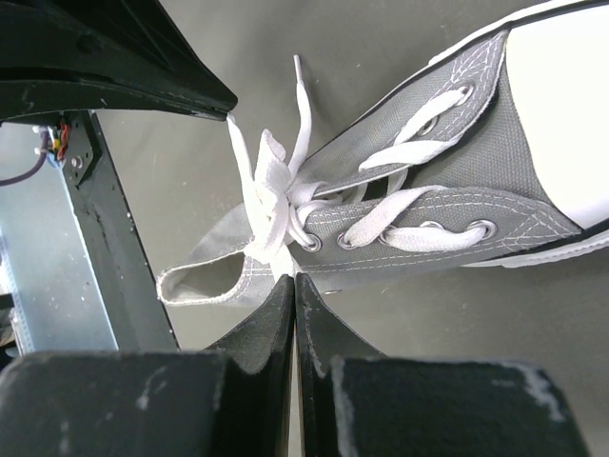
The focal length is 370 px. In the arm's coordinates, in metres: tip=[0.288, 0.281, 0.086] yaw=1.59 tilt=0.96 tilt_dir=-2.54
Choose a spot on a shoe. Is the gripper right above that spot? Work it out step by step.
Shoe: pixel (477, 167)
Spot straight below the gripper: (377, 256)
Error right in the picture: about 0.060 m
Error up in the picture: about 0.046 m
Picture right, in the arm's axes = (cos(yaw), sin(yaw)) = (cos(1.59), sin(1.59)) = (-0.019, 1.000)
Picture up, in the arm's axes = (-sin(yaw), cos(yaw)) = (-1.000, -0.019)
Move = error right * picture right + error up * picture up = 0.060 * (-0.019, 1.000) + 0.046 * (-1.000, -0.019) = (-0.047, 0.059) m
Goal = tip + move = (0.288, 0.281) + (-0.047, 0.059) = (0.241, 0.340) m
Distance to move = sqrt((-0.047)^2 + 0.059^2) = 0.075 m
Lined up (within 0.02 m)? 0.075 >= 0.02, so no
